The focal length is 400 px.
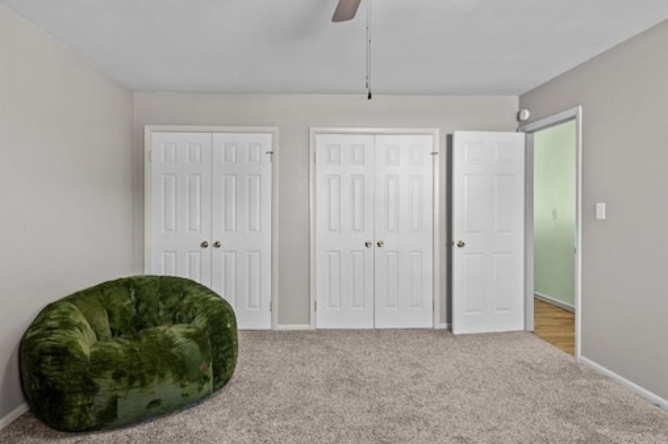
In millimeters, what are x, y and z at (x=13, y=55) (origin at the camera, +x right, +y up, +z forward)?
(-1882, 976, 2263)

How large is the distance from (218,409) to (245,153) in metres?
2.44

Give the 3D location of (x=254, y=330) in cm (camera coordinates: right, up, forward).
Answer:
(-81, -110, 401)

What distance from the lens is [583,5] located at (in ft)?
7.75

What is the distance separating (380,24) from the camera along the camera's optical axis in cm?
256

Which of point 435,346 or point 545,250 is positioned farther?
point 545,250

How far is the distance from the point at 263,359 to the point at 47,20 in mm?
2785

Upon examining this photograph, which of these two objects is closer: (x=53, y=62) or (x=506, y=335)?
(x=53, y=62)

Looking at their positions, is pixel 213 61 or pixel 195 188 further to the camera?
pixel 195 188

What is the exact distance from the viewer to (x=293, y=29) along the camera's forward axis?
259 centimetres

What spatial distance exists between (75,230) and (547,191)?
18.3ft

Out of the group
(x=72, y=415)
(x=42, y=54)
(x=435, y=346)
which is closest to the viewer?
(x=72, y=415)

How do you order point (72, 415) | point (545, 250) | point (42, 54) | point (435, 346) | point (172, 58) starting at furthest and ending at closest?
point (545, 250)
point (435, 346)
point (172, 58)
point (42, 54)
point (72, 415)

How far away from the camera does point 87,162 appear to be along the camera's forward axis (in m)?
3.09

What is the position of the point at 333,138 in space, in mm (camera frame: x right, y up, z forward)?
(-15, 844, 4061)

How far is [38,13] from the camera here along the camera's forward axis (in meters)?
2.31

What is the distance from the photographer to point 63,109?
109 inches

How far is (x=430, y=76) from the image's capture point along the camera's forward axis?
11.6 ft

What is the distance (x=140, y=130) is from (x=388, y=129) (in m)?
2.51

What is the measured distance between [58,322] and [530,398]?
2.90m

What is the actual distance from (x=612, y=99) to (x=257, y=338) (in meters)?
3.46

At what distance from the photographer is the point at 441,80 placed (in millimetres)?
3658

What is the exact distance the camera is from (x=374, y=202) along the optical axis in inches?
161
